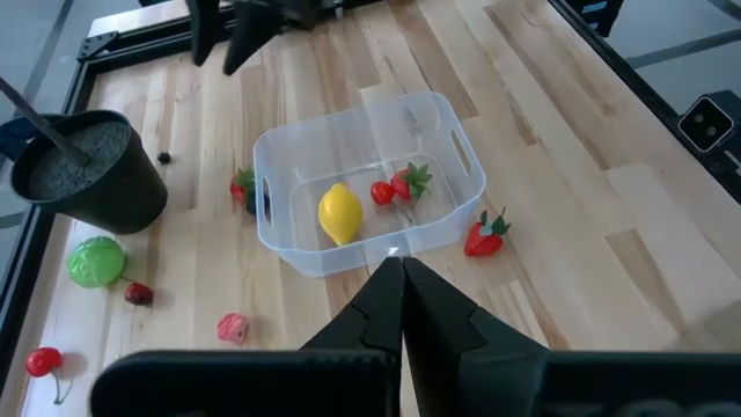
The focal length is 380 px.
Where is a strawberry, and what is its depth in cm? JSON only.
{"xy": [484, 242], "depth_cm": 34.5}
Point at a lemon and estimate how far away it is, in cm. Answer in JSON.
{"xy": [340, 210], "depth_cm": 35.4}
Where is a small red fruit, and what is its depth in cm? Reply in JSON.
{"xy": [382, 190], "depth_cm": 38.9}
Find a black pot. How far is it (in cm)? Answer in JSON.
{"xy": [119, 204], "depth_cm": 38.5}
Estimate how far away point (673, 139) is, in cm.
39.5
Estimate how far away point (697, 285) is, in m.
0.32
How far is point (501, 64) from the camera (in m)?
0.49
